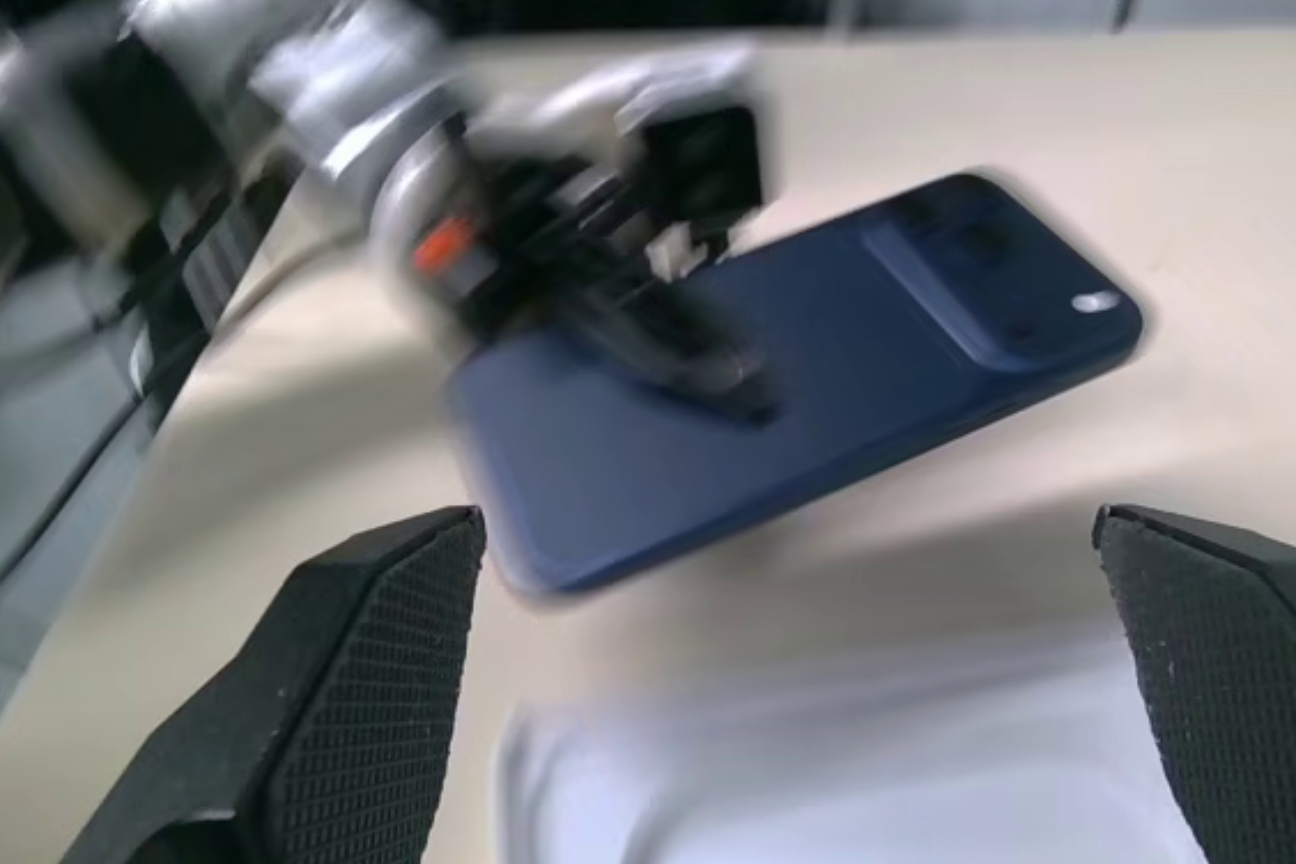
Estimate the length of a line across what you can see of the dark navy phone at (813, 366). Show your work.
Real size ≈ 15.1 cm
Endpoints: (481, 489), (1091, 264)
Size in pixels = √((1091 - 481)² + (489 - 264)²) = 650 px
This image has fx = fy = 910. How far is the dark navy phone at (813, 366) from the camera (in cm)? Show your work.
Distance = focal length × real size / size in pixels = 910 × 15.1 / 650 = 21.1 cm
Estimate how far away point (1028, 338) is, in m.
0.200
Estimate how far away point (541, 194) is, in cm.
23.4
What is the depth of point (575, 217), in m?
0.230
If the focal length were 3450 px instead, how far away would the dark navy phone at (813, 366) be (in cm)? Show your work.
Distance = focal length × real size / size in pixels = 3450 × 15.1 / 650 = 80.1 cm
